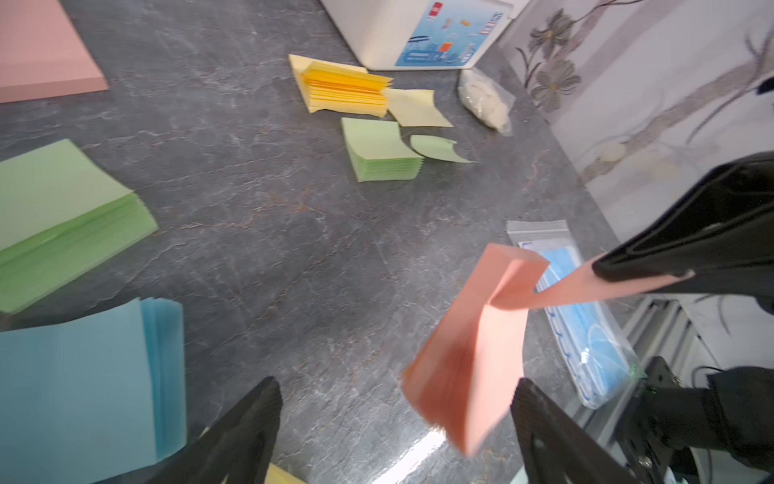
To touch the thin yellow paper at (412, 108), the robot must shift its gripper 0.03 m right, 0.07 m up and 0.36 m forward.
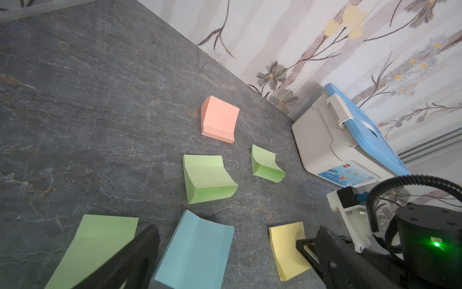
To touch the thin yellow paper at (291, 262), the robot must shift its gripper 0.10 m right, 0.23 m down and 0.11 m forward.
